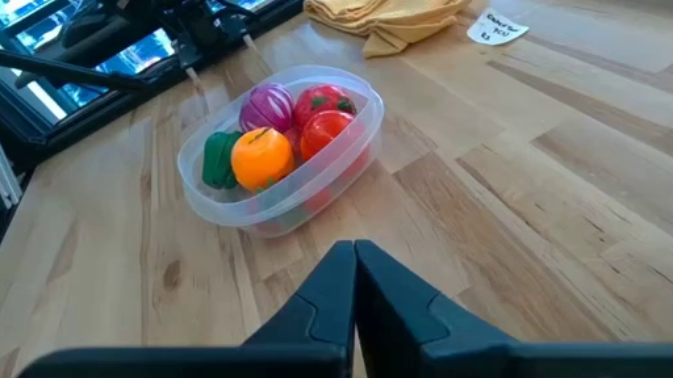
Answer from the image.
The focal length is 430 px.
closer: the spot at pixel (x=638, y=113) or the spot at pixel (x=55, y=278) ... The spot at pixel (x=638, y=113)
the spot at pixel (x=525, y=42) camera distance ... 40.7 centimeters
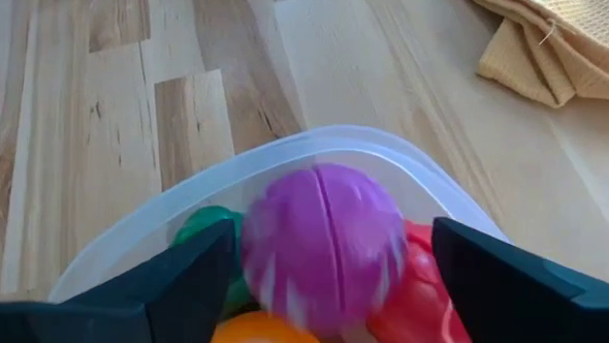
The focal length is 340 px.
closer: the spot at pixel (x=429, y=216) or the spot at pixel (x=425, y=242) ... The spot at pixel (x=425, y=242)
the spot at pixel (x=204, y=304) camera distance ... 8.2 centimeters
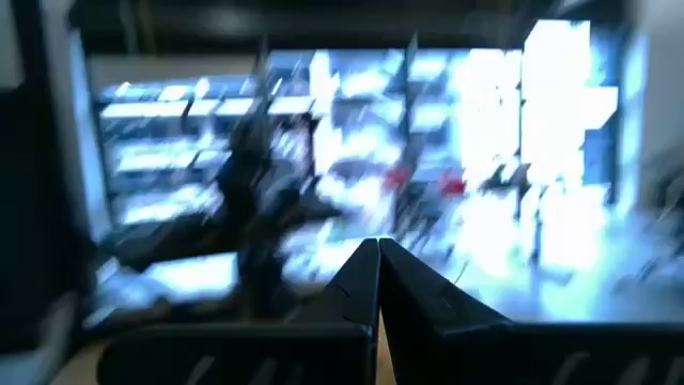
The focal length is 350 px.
closer: the spot at pixel (x=250, y=311) or the spot at pixel (x=266, y=107) ... The spot at pixel (x=250, y=311)
the spot at pixel (x=573, y=57) camera distance ... 374.1 centimeters
